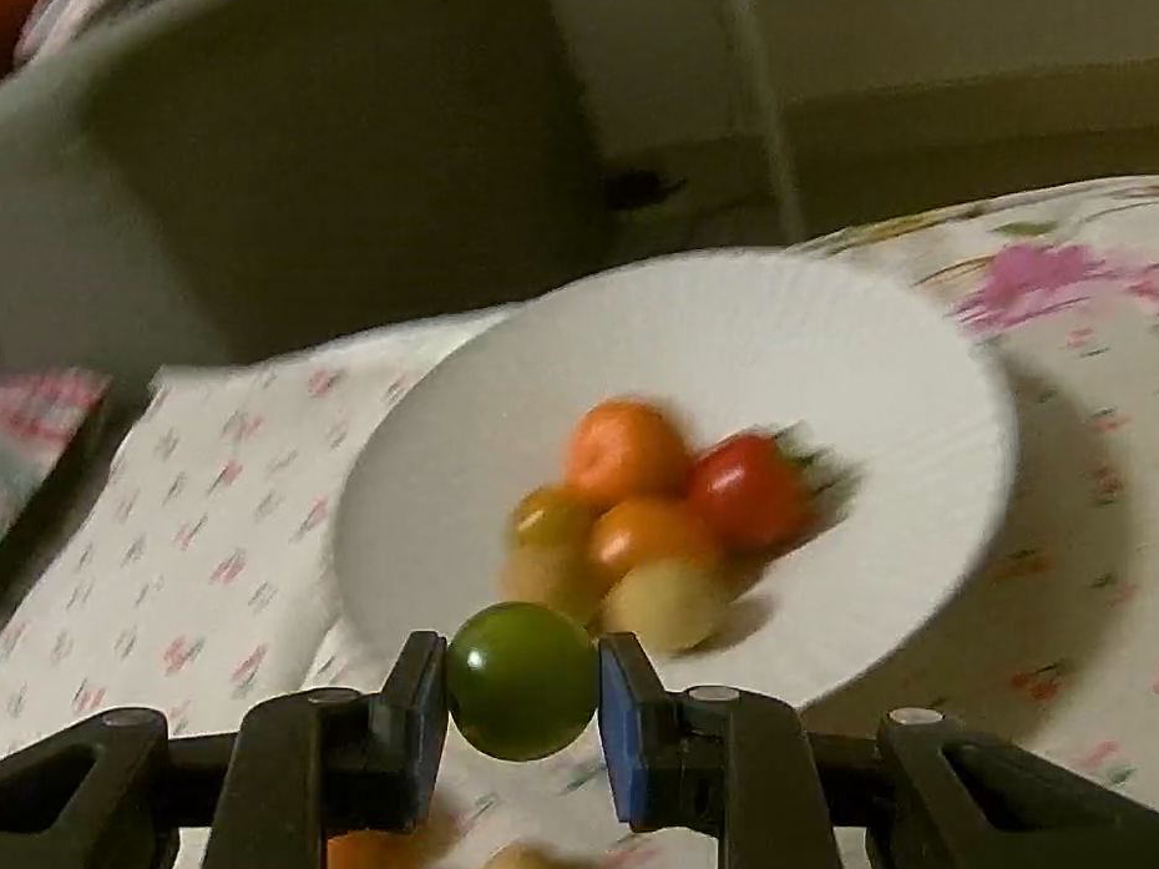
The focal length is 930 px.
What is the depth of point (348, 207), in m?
0.577
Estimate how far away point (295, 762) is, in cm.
8.1
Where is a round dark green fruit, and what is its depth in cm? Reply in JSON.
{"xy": [522, 698], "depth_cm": 13.2}
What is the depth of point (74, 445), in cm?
46.6
